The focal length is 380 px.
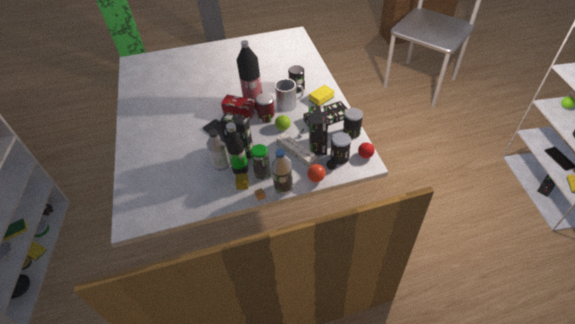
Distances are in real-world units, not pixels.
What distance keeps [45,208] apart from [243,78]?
137.3 centimetres

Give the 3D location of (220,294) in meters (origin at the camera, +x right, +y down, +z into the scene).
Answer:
(-0.207, 0.415, 1.236)

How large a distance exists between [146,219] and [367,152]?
82.0cm

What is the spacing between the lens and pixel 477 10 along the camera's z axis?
2388mm

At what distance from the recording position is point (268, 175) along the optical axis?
4.675 ft

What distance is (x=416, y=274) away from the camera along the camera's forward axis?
1.836 m

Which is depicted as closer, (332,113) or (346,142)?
(346,142)

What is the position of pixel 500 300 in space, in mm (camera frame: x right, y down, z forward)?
(985, 637, 1727)

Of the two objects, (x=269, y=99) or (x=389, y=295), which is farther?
(x=389, y=295)

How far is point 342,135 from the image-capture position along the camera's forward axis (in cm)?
141.2

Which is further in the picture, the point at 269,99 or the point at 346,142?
the point at 269,99

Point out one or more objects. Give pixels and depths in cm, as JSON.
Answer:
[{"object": "can", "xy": [352, 123], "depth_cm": 147.8}, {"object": "jar", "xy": [260, 161], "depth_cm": 135.1}, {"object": "sponge", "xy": [321, 95], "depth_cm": 167.8}]

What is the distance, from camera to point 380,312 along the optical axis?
1733 mm

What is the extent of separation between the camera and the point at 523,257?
1.854 meters

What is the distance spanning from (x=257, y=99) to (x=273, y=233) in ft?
2.221

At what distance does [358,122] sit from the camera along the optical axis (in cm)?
147.9

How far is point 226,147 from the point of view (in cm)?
142.6

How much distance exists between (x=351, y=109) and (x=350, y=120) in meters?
0.059
